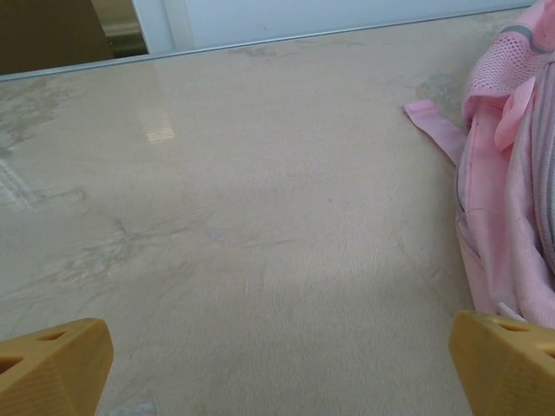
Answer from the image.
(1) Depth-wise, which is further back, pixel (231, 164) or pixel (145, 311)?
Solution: pixel (231, 164)
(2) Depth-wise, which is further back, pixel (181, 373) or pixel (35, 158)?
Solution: pixel (35, 158)
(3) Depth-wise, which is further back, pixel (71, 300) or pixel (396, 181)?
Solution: pixel (396, 181)
